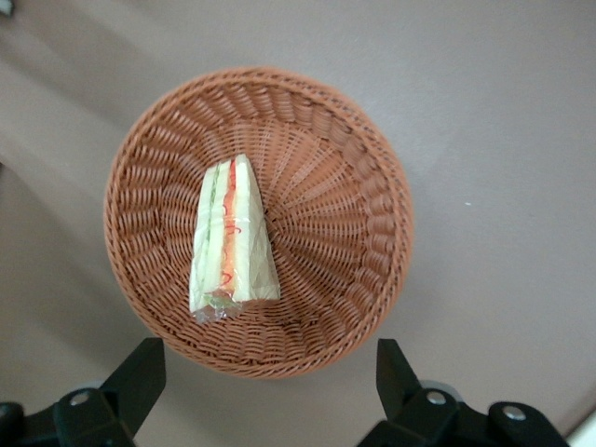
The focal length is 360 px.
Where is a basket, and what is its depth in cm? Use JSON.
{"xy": [358, 196], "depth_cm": 35.8}
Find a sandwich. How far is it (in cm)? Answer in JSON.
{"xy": [231, 239], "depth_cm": 29.5}
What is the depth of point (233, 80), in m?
0.309
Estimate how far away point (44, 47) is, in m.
0.379
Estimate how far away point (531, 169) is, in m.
0.347
